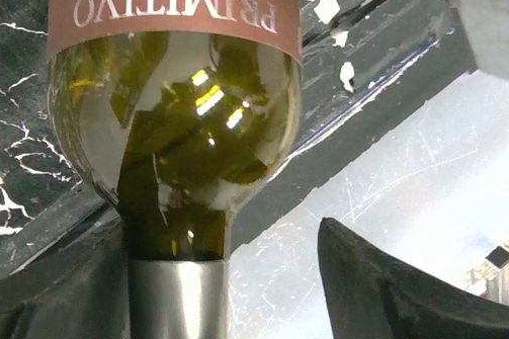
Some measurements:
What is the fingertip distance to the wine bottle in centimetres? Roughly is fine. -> 7 cm
